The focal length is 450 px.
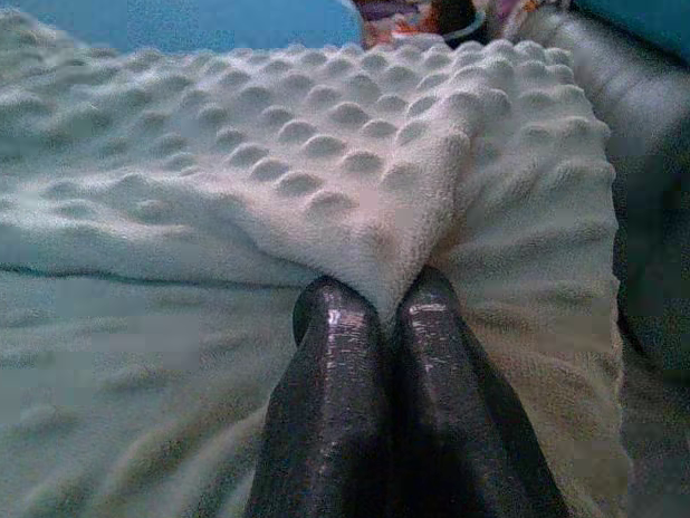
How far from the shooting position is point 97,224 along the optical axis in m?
0.112

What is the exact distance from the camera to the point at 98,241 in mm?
110

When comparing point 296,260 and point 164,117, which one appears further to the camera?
point 164,117

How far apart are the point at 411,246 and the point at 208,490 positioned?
0.058 m

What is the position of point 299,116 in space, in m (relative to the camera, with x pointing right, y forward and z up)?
(-0.015, 0.152, 0.048)

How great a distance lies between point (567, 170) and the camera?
0.127 metres

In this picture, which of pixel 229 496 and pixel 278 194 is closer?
pixel 229 496

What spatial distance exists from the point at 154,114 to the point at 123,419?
107mm

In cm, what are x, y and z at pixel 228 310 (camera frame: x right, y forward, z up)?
(-2.7, 10.5, -1.2)

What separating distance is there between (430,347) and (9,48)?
0.687 feet

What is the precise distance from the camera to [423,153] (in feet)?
0.402

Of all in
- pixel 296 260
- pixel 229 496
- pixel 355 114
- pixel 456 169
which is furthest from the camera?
pixel 355 114

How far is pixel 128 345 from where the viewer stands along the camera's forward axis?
9.9cm

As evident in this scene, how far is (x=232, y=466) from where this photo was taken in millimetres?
79

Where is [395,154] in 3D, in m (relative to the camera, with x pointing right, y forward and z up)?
(0.015, 0.129, 0.030)

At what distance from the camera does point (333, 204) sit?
0.106m

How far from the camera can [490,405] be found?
0.062m

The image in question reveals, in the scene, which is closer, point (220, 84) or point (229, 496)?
point (229, 496)

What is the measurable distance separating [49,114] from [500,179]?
15.3cm

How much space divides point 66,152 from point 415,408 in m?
0.145

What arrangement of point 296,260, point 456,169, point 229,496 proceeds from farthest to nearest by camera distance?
point 456,169 > point 296,260 > point 229,496

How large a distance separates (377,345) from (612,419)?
0.179 ft

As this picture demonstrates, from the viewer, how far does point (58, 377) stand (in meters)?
0.093
